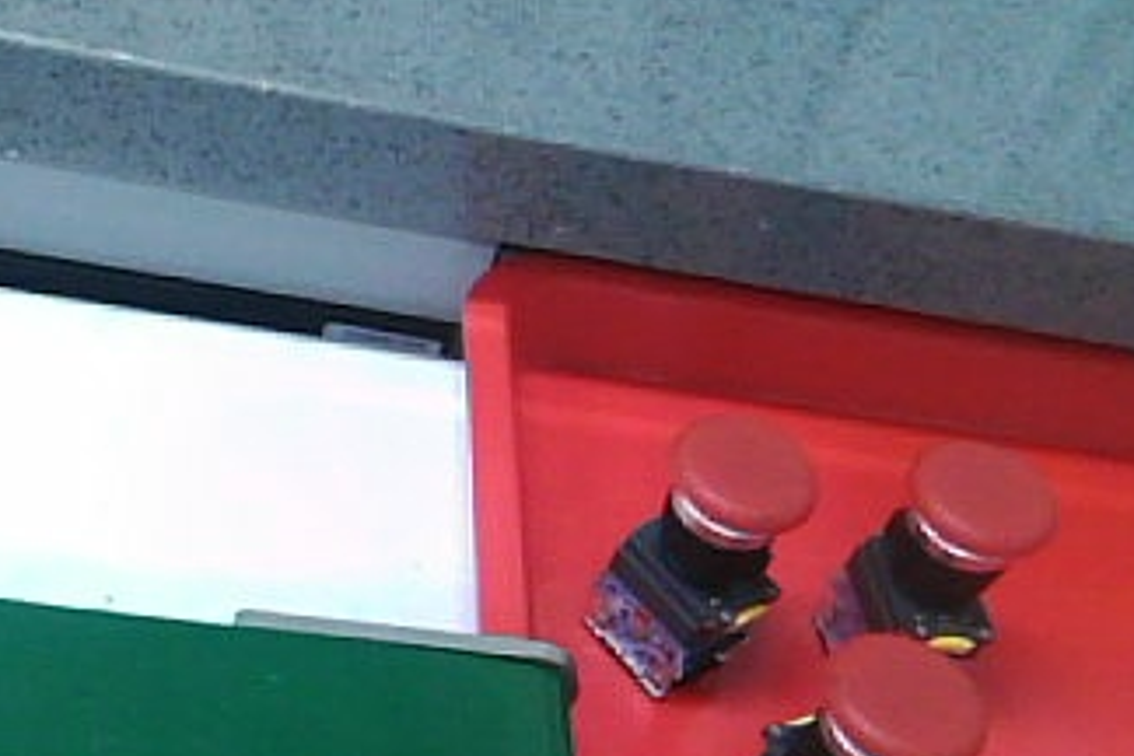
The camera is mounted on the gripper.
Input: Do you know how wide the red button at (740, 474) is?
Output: About 37 millimetres.
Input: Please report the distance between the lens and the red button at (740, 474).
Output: It's roughly 429 millimetres from the lens.
